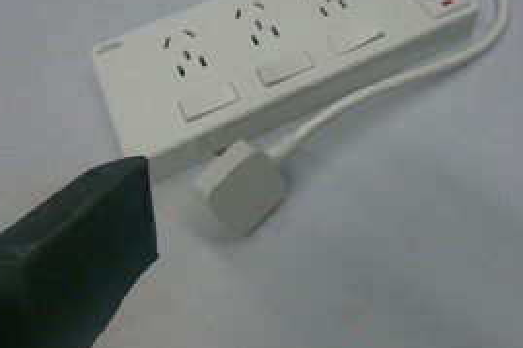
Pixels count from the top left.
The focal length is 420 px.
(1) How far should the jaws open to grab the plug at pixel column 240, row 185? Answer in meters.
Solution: 0.037 m
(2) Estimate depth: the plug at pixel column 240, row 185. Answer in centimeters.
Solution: 19.3 cm
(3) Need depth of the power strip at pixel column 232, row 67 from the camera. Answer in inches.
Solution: 9.1 in
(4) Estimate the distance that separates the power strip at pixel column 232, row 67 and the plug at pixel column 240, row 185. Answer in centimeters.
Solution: 7.3 cm
